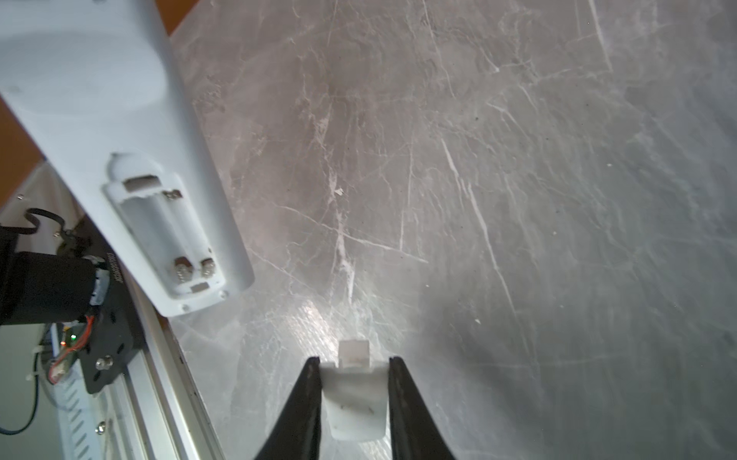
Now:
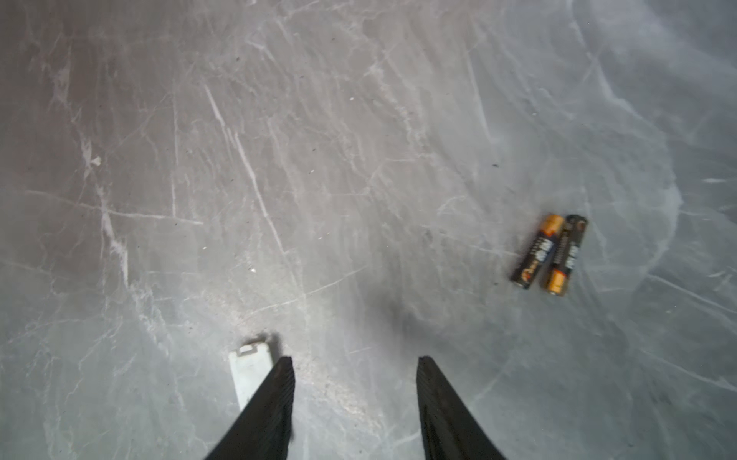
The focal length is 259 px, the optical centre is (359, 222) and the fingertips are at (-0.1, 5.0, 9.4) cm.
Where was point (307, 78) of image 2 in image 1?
[553, 140]
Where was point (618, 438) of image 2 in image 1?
out of view
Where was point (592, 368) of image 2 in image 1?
out of view
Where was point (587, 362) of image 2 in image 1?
out of view
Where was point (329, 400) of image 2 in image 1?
out of view
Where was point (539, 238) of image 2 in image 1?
out of view
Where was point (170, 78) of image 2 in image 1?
[410, 130]
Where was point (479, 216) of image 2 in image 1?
out of view
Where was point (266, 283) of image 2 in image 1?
[492, 339]
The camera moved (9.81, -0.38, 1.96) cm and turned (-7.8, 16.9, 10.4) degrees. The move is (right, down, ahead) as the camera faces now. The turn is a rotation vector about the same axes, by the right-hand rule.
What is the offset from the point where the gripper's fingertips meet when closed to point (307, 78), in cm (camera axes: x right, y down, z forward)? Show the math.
Same point in image 1: (553, 140)
Lens distortion: small
Corrected for the turn = (553, 140) rotated by (7.8, -16.9, -10.4) degrees = (442, 90)
Parallax in x = 442 − 307 = 135 px
Pixels from centre = 442 − 359 = 83 px
Depth = (focal length × move right − pixels from centre × move ahead) / parallax = (259 × 9.81 − 83 × 1.96) / 135 = (2540.79 − 162.68) / 135 = 2378.11 / 135 = 17.6 cm
Right of the camera ≈ -3.5 cm
Down from the camera ≈ -9.2 cm
From the fingertips = (right, down, depth) − fingertips = (-3.5, -9.2, 17.6) − (-0.1, 5.0, 9.4) = (-3.4, -14.2, 8.2) cm
If I closed now, would that point be between the fingertips? no
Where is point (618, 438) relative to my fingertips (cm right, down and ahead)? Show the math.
Same point in image 1: out of view, so can't triangulate
Depth ≈ 14.1 cm
Right of the camera ≈ 14.2 cm
Down from the camera ≈ 11.1 cm
From the fingertips = (right, down, depth) − fingertips = (14.2, 11.1, 14.1) − (-0.1, 5.0, 9.4) = (14.3, 6.1, 4.7) cm
If I closed now, would that point be between the fingertips? no
